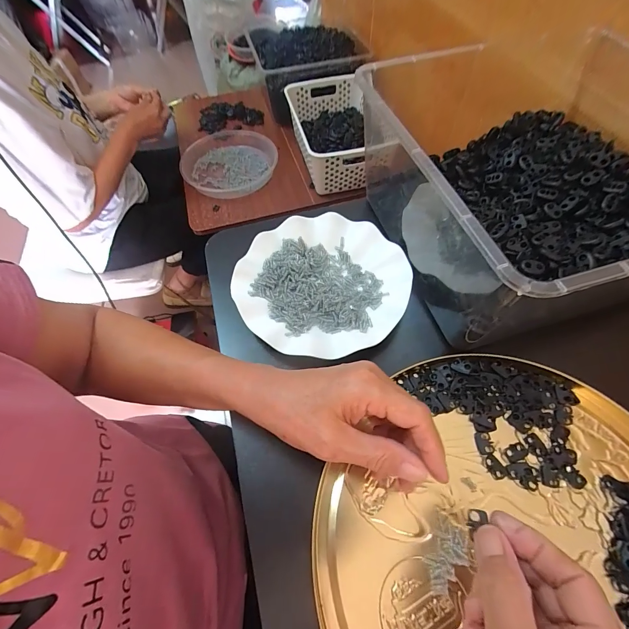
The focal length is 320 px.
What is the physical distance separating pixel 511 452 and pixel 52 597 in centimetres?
31.8

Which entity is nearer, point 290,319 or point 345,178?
point 290,319

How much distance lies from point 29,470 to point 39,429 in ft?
0.07

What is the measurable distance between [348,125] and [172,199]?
50.5 centimetres

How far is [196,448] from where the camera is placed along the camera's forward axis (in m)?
0.38

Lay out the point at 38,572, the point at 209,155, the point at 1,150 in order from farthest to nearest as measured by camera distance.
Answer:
the point at 209,155 > the point at 1,150 > the point at 38,572

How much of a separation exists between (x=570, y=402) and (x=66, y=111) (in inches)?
39.29

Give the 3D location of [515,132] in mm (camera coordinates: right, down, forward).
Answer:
(258, -233, 407)

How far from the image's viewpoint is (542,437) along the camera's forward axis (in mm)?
273

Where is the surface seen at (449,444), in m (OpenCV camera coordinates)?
(0.116, 0.112, 0.274)

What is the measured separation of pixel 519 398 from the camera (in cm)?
28.9

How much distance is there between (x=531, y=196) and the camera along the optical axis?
1.205ft

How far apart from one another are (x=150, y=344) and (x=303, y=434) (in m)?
0.17

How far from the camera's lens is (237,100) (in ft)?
3.38

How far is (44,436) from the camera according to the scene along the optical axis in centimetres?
17.4

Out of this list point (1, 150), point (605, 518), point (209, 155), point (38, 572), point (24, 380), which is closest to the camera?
point (38, 572)

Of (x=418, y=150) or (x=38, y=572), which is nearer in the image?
(x=38, y=572)

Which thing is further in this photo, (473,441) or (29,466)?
(473,441)

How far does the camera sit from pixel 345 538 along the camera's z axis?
46.8 cm

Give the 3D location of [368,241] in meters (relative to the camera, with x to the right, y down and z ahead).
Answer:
(0.064, -0.086, 0.375)

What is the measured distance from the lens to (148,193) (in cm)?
91.2

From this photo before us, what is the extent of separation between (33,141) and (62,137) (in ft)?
0.30

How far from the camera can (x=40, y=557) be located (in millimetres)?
158
